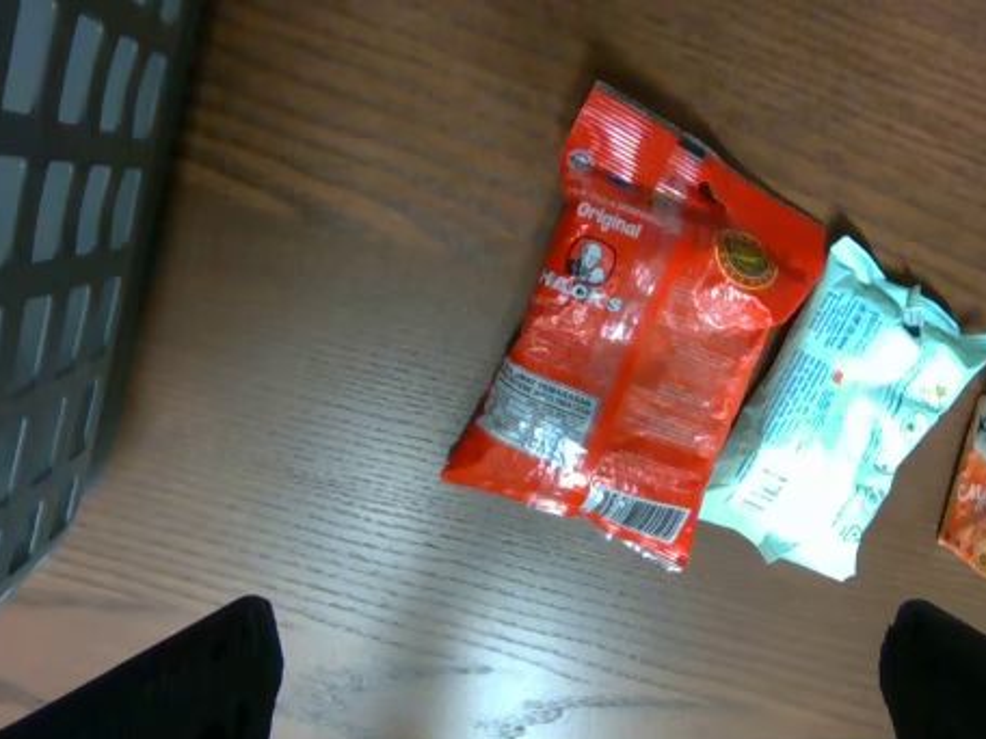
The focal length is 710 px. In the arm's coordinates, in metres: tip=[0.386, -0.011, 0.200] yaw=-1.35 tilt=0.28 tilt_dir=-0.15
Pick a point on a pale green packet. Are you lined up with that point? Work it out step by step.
Pale green packet: at (870, 374)
Spot straight below the gripper: (524, 388)
Offset right in the image ≈ 0.140 m
Offset up in the image ≈ 0.003 m
Image right, in the arm's axes = (cos(yaw), sin(yaw)) = (cos(-1.35), sin(-1.35)) = (0.219, -0.976)
Image up, in the arm's axes = (-sin(yaw), cos(yaw)) = (0.976, 0.219)
Move = offset right × image right + offset up × image up = 0.140 × (0.219, -0.976) + 0.003 × (0.976, 0.219) = (0.034, -0.136) m
Target = tip + move = (0.386, -0.011) + (0.034, -0.136) = (0.420, -0.147) m
Distance to move = √(0.034² + (-0.136)²) = 0.140 m
Lined up (within 0.02 m)? 0.140 ≥ 0.02, so no
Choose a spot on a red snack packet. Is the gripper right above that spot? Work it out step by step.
Red snack packet: at (684, 262)
Spot straight below the gripper: (524, 388)
Offset right in the image ≈ 0.059 m
Offset up in the image ≈ 0.047 m
Image right, in the arm's axes = (cos(yaw), sin(yaw)) = (cos(-1.35), sin(-1.35)) = (0.219, -0.976)
Image up, in the arm's axes = (-sin(yaw), cos(yaw)) = (0.976, 0.219)
Move = offset right × image right + offset up × image up = 0.059 × (0.219, -0.976) + 0.047 × (0.976, 0.219) = (0.059, -0.047) m
Target = tip + move = (0.386, -0.011) + (0.059, -0.047) = (0.445, -0.058) m
Distance to move = √(0.059² + (-0.047)²) = 0.075 m
Lined up (within 0.02 m)? 0.075 ≥ 0.02, so no
